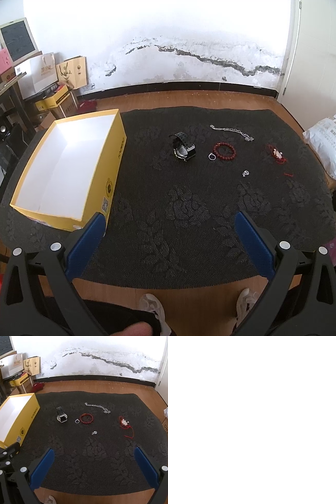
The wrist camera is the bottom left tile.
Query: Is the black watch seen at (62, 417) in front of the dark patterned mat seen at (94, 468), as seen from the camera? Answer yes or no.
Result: no
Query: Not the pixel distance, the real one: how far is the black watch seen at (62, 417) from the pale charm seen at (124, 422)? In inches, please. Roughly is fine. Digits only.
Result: 11
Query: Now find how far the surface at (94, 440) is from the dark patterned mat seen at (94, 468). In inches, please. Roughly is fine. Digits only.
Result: 5
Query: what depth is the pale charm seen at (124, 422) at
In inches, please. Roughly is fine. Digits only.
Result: 17
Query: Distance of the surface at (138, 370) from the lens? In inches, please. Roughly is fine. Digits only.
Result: 55
